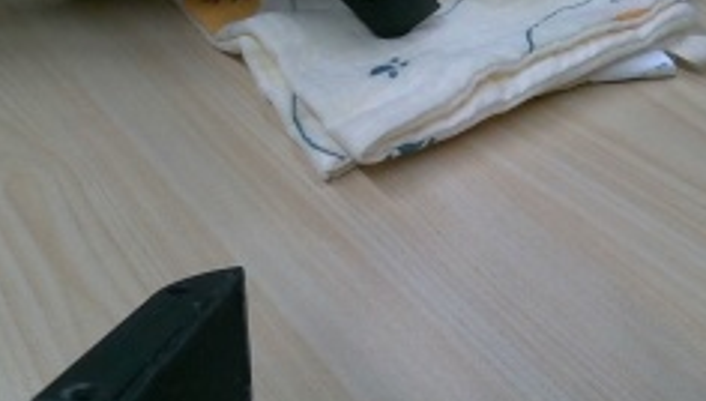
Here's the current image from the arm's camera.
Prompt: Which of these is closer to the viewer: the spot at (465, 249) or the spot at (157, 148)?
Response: The spot at (465, 249)

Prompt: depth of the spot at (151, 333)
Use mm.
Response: 76mm

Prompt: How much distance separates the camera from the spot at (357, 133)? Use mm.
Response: 199mm

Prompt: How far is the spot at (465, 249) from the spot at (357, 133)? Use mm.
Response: 49mm

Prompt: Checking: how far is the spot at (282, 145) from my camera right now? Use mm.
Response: 217mm

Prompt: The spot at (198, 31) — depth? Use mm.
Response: 268mm

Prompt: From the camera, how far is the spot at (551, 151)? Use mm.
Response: 202mm

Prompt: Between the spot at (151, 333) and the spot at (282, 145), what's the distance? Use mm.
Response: 144mm

